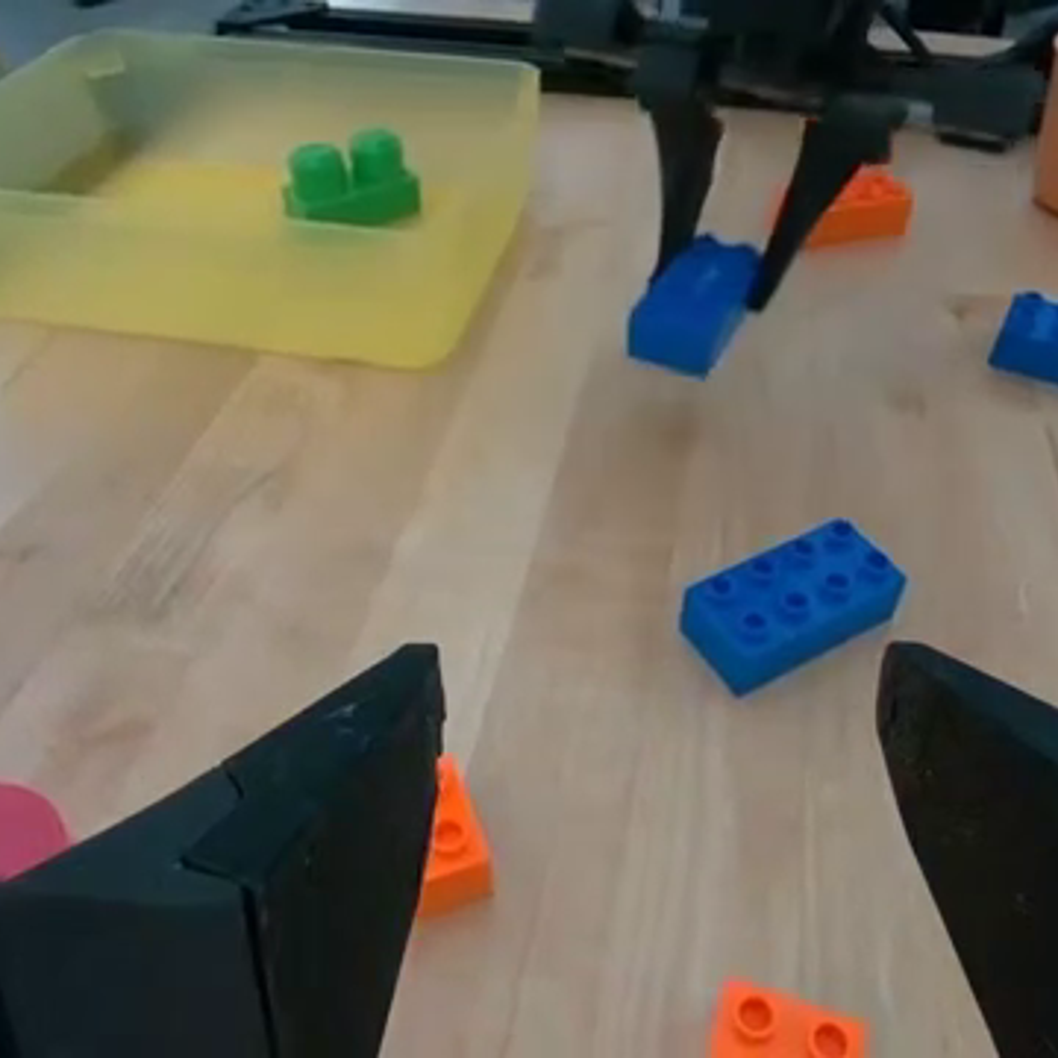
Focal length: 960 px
To place the blue block near (815, 589) at the green block near (365, 189), the robot would have to move it horizontally to the left in the image.
Since the blue block near (815, 589) won't move, the orange block near (456, 880) must go to the right in the image to meet it.
The depth of the blue block near (815, 589) relative to the green block near (365, 189), from the camera's perspective: closer.
the depth move for the green block near (365, 189) to reach the orange block near (456, 880), relative to the camera, is closer
Sliding the orange block near (456, 880) over to the green block near (365, 189) would move it in the image in this vertical direction: up.
